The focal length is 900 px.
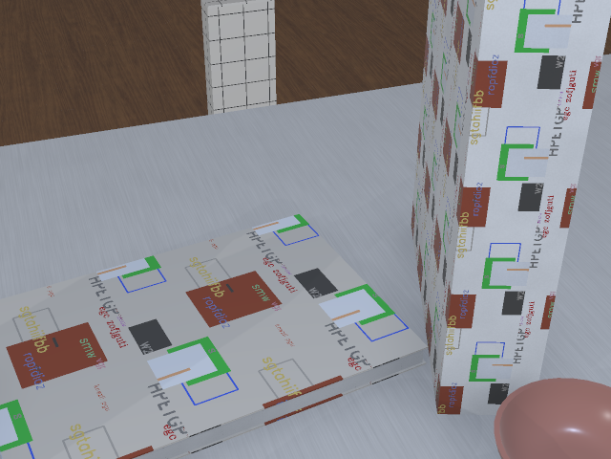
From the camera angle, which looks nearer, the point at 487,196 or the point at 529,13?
the point at 529,13

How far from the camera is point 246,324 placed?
562mm

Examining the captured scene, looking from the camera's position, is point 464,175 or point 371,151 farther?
point 371,151

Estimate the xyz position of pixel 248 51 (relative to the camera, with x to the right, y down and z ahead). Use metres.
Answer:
(-0.127, -0.398, 2.014)

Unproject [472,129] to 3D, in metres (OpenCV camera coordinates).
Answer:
(0.077, -0.046, 0.416)

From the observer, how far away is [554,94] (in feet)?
1.328

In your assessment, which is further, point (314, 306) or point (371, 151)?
point (371, 151)

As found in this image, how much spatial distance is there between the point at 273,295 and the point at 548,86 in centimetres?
24.9

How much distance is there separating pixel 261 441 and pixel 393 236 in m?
0.221

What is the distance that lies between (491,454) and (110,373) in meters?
0.221

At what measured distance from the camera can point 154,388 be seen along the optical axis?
515mm

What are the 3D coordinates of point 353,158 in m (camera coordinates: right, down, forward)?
(0.041, -0.061, 0.767)

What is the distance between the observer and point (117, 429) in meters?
0.489

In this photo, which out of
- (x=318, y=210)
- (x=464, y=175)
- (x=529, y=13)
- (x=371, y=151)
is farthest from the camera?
(x=371, y=151)

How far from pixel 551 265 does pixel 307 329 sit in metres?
0.166

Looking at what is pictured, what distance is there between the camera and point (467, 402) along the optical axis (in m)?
0.511

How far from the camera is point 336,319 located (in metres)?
0.566

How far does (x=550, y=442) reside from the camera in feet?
1.623

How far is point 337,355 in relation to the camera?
539 mm

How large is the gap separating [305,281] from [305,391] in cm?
10.4

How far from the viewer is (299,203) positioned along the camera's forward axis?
27.85 inches

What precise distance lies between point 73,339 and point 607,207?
1.367ft

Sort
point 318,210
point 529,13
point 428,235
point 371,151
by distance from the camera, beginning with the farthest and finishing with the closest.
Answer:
1. point 371,151
2. point 318,210
3. point 428,235
4. point 529,13
